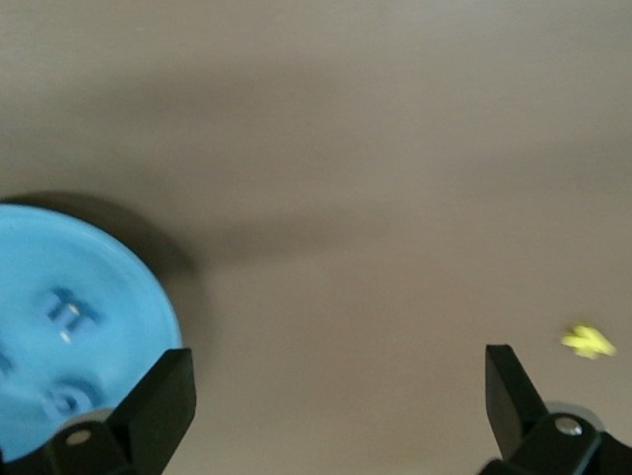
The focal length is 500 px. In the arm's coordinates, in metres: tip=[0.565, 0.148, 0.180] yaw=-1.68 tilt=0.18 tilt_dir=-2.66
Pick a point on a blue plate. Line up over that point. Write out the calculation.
Blue plate: pixel (66, 316)
Where the gripper would land: (326, 191)
Offset right in the image ≈ -0.177 m
Offset up in the image ≈ -0.075 m
Image right, in the arm's axes = (cos(yaw), sin(yaw)) = (cos(-1.68), sin(-1.68)) = (-0.109, -0.994)
Image up, in the arm's axes = (-sin(yaw), cos(yaw)) = (0.994, -0.109)
Move = offset right · image right + offset up · image up = -0.177 · (-0.109, -0.994) + (-0.075) · (0.994, -0.109) = (-0.055, 0.184) m
New position = tip + move = (0.565, 0.148) + (-0.055, 0.184) = (0.510, 0.332) m
Distance to move = √((-0.055)² + 0.184²) = 0.192 m
Lined up already (within 0.02 m)? 0.192 ≥ 0.02, so no
